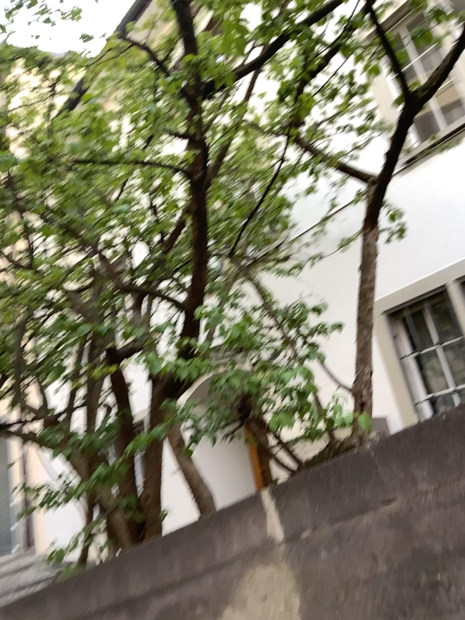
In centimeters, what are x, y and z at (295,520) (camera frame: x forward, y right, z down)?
(140, 17, 57)

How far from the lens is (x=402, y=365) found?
479 cm

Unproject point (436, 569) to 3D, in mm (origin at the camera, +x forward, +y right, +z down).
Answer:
(1166, 456, 587)

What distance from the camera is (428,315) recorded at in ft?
15.0

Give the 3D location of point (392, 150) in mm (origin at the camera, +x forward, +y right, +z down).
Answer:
(1816, 557, -554)

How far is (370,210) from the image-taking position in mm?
2035

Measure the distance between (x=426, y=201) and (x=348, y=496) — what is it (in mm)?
3834

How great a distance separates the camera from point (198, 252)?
2068 millimetres

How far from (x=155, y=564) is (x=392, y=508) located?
32.3 inches

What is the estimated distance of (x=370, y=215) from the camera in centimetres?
206

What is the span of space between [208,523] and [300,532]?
313mm

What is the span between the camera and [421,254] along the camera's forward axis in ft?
15.0

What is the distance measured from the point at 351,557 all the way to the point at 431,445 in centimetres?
35

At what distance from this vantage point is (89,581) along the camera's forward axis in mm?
1838

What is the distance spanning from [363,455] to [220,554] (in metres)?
0.54

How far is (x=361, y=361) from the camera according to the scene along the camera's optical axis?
1.91 meters

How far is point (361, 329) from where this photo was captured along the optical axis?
2010 mm
